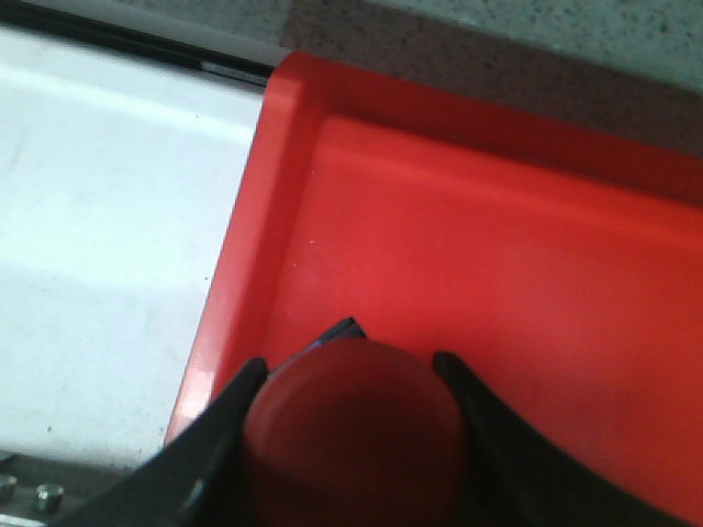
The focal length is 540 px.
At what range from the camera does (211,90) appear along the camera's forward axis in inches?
9.84

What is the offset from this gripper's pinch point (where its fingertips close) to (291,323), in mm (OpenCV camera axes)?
(-27, -1, 114)

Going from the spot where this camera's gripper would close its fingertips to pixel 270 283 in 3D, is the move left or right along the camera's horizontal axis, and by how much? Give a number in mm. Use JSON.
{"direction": "left", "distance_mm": 35}

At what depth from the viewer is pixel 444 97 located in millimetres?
219

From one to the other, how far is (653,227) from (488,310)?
0.093 metres

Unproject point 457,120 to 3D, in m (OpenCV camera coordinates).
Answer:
(0.047, -0.056, 0.234)

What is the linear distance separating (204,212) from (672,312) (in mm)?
219

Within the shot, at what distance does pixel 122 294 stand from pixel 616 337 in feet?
0.712

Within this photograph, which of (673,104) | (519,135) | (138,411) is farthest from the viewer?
(519,135)

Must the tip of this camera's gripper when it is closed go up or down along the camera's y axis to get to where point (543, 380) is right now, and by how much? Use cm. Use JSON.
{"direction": "down", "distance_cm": 2.5}

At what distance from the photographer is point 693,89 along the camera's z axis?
17.5cm

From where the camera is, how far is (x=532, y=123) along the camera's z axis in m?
0.223

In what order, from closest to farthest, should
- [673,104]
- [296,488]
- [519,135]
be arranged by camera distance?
[296,488] → [673,104] → [519,135]

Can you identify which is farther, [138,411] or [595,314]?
[595,314]

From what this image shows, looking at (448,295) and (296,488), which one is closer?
(296,488)

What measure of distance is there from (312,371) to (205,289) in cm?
15.7

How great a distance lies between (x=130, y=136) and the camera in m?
0.241

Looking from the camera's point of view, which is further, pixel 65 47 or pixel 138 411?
pixel 65 47

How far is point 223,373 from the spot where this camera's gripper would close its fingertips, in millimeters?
93

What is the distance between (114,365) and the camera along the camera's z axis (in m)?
0.217

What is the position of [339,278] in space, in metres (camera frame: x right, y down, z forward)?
(-0.004, 0.012, 0.238)

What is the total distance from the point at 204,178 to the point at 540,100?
0.142 m

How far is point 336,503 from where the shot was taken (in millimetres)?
74

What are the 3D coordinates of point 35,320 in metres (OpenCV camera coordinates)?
(-0.125, 0.028, 0.218)

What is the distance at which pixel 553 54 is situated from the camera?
17.3cm

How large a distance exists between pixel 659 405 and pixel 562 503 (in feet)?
0.705

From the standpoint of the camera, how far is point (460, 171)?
255 millimetres
